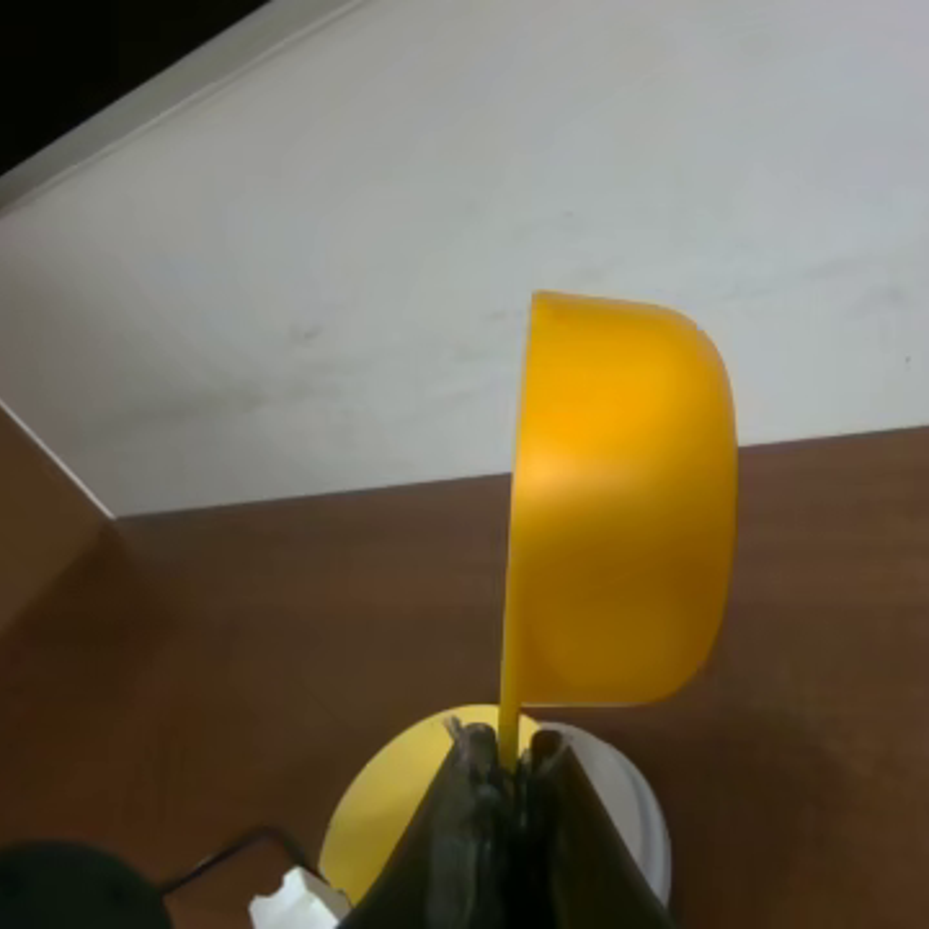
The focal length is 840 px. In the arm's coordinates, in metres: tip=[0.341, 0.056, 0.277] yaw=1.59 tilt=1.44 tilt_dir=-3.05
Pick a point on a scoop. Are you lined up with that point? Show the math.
Scoop: pixel (625, 504)
Where the gripper would land if lowered vertically: below the image
Error right in the image ~ 0.021 m
Error up in the image ~ 0.016 m
Image right, in the arm's axes = (cos(yaw), sin(yaw)) = (cos(1.59), sin(1.59)) = (-0.019, 1.000)
Image up, in the arm's axes = (-sin(yaw), cos(yaw)) = (-1.000, -0.019)
Move = error right * image right + error up * image up = 0.021 * (-0.019, 1.000) + 0.016 * (-1.000, -0.019) = (-0.016, 0.021) m
New position = tip + move = (0.341, 0.056) + (-0.016, 0.021) = (0.325, 0.077) m
Distance to move = sqrt((-0.016)**2 + 0.021**2) = 0.026 m
Lined up (within 0.02 m)? 0.026 >= 0.02, so no
